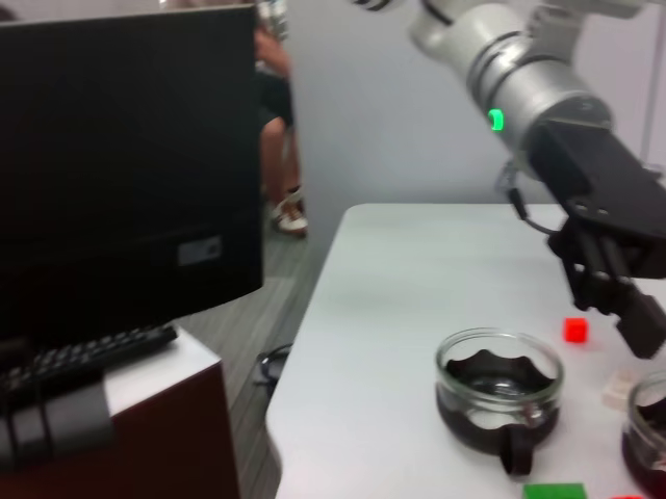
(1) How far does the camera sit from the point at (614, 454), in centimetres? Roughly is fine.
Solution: Along the camera's viewing axis, the point at (614, 454) is 37 cm out.
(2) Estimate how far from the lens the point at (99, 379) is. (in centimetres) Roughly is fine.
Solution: In camera coordinates, the point at (99, 379) has a depth of 79 cm.
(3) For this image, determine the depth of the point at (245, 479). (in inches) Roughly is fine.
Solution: The depth of the point at (245, 479) is 52 in.
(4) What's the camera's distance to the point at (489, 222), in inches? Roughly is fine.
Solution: The distance from the camera to the point at (489, 222) is 26 in.
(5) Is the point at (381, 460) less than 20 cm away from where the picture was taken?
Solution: Nope.
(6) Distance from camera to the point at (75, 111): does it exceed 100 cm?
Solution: Nope.
